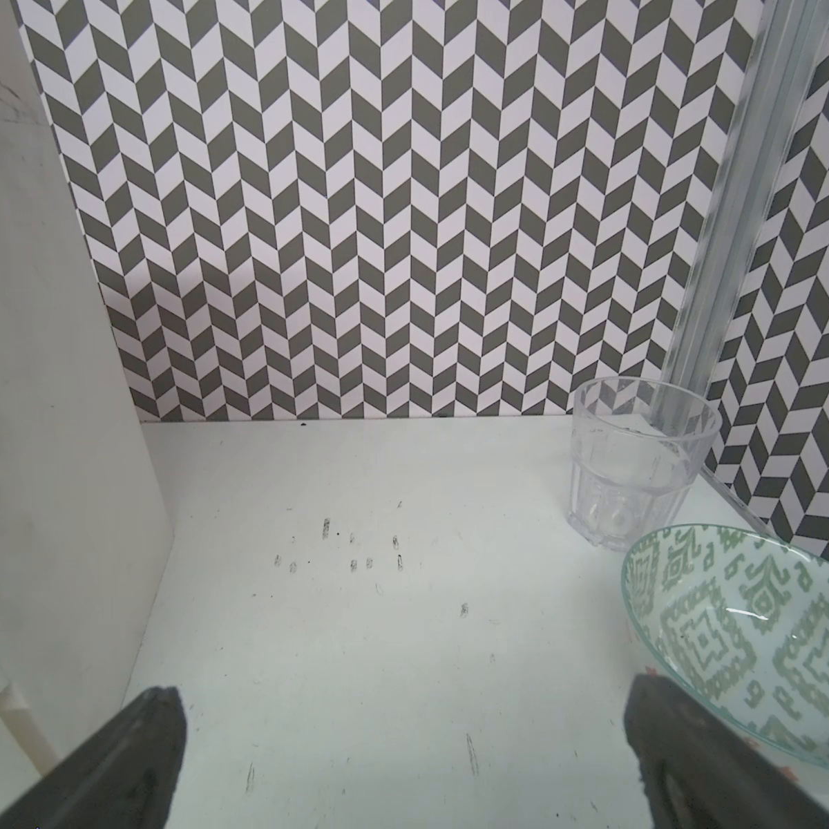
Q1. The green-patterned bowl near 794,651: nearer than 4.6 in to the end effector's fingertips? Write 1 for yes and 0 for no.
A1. 0

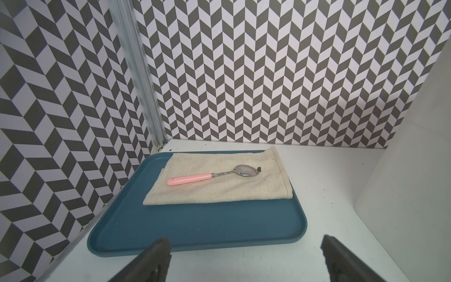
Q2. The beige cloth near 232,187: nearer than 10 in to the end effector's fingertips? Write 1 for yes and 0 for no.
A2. 1

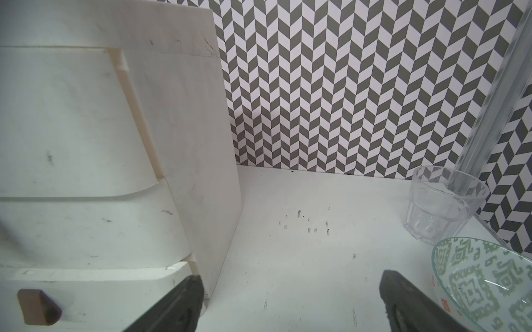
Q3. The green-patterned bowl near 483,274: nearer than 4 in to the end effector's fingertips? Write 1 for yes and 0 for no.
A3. 0

